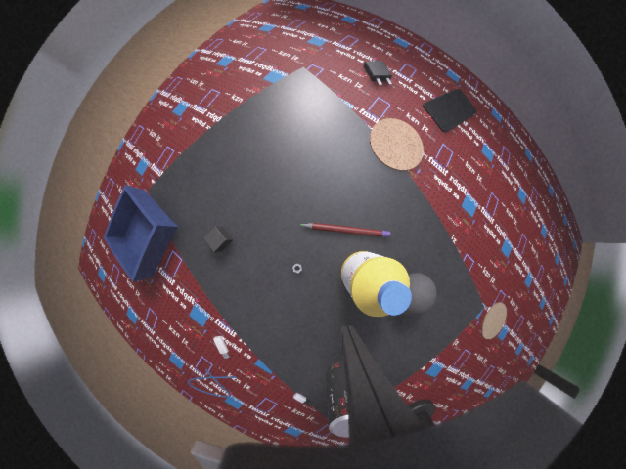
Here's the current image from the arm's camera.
Q1. Tell me how far it is between the ball at (421, 294) and the can at (336, 400).
A1. 0.185 m.

Q2. Tell me how far it is between the coaster at (396, 144) and the spot at pixel (314, 181).
A2. 0.157 m.

Q3. Tell me how far it is between the spot at pixel (198, 186) and the plug at (221, 346).
A3. 0.287 m.

Q4. Tell me how far it is between the pen at (347, 230) and the cube at (218, 238).
A4. 0.193 m.

